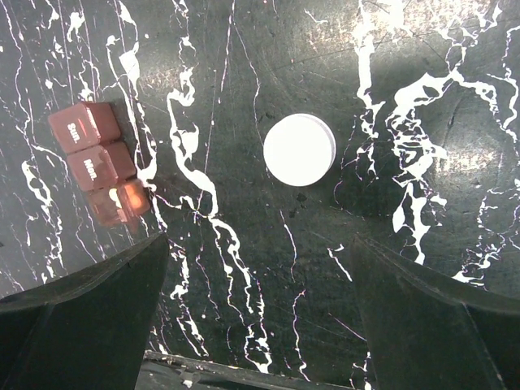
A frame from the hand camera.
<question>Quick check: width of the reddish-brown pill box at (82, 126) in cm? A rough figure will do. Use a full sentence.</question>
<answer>The physical width of the reddish-brown pill box at (82, 126) comes out to 3 cm.</answer>
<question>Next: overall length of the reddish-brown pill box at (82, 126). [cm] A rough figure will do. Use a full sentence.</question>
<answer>Measured end to end, the reddish-brown pill box at (82, 126) is approximately 4 cm.</answer>
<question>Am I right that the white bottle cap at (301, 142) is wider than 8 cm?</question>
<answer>no</answer>
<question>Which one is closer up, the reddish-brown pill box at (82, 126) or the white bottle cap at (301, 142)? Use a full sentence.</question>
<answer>For the reddish-brown pill box at (82, 126) versus the white bottle cap at (301, 142), closer to the camera is the white bottle cap.</answer>
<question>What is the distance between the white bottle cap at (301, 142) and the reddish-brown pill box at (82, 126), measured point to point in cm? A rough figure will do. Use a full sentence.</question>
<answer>From the white bottle cap at (301, 142) to the reddish-brown pill box at (82, 126) it is 15 cm.</answer>
